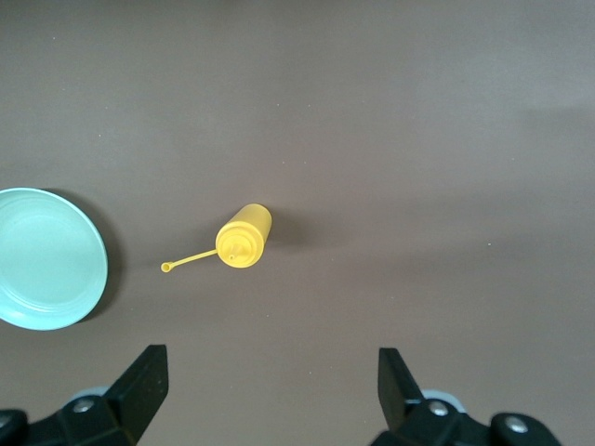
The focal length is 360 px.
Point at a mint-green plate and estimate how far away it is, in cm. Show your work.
Position in the image: (52, 250)
Edge pixels: (53, 194), (53, 329)
Apparent span = 329 - 194 = 135 px
Actual span ≈ 19.1 cm
Distance from the camera = focal length × actual span / apparent span = 360 × 19.1 / 135 = 50.9 cm
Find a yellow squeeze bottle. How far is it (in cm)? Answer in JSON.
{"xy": [240, 241], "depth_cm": 34.3}
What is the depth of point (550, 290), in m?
0.506
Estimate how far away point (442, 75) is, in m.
0.453
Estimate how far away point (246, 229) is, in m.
0.349
